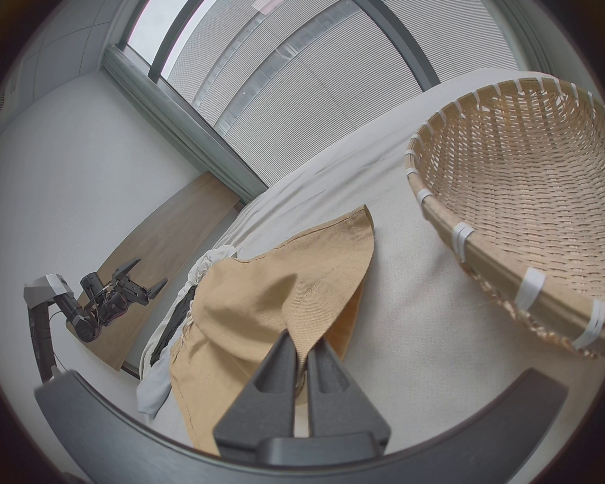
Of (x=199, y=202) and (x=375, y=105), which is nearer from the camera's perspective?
(x=375, y=105)

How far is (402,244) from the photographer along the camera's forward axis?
6.08 inches

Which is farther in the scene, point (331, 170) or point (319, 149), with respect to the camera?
point (319, 149)

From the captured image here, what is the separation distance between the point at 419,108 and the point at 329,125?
66.1 centimetres

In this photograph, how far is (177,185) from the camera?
3.526 feet

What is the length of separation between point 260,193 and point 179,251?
75.9 centimetres

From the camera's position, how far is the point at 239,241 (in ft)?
2.05

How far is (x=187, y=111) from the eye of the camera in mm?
959

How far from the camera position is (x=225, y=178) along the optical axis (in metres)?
1.26

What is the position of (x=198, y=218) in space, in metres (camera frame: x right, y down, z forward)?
(-0.753, -0.172, 1.076)

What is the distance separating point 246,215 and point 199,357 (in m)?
0.91

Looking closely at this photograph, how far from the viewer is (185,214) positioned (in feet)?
3.31

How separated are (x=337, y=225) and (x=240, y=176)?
1.25 m

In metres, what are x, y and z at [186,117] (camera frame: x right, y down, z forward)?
(-0.884, -0.952, 0.918)

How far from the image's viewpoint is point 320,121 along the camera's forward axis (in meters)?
0.93

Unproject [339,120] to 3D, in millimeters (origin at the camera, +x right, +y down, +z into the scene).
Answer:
(241, -773, 902)

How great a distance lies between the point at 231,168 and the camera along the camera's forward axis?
3.886 ft

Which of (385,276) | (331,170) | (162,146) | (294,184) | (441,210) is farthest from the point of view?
(162,146)

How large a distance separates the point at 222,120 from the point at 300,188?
1108 millimetres

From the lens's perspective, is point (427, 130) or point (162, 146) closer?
point (427, 130)

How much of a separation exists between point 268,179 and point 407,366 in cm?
141.1

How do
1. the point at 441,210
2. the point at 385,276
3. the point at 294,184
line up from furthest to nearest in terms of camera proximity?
1. the point at 294,184
2. the point at 385,276
3. the point at 441,210

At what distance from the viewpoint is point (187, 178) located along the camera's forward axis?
3.803 ft
